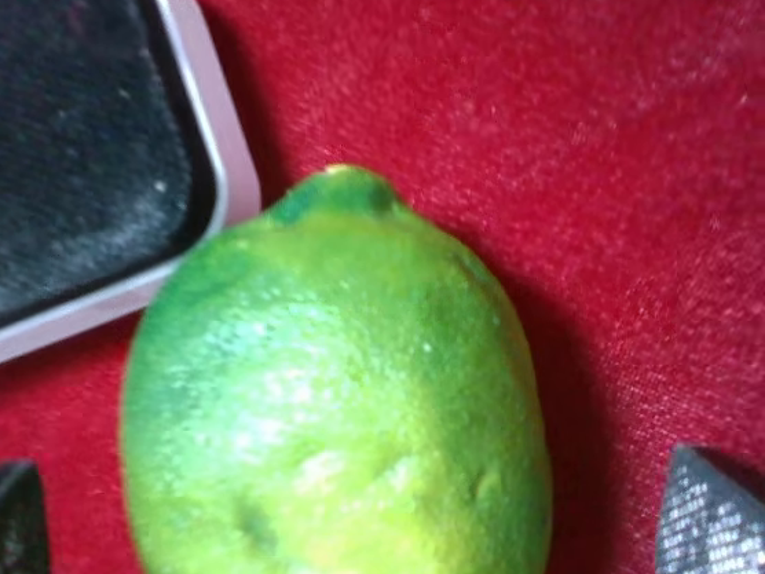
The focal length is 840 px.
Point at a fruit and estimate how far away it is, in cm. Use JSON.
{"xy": [332, 442], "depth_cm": 10.1}
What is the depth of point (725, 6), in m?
0.135
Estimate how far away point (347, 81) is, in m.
0.155
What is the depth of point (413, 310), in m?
0.105
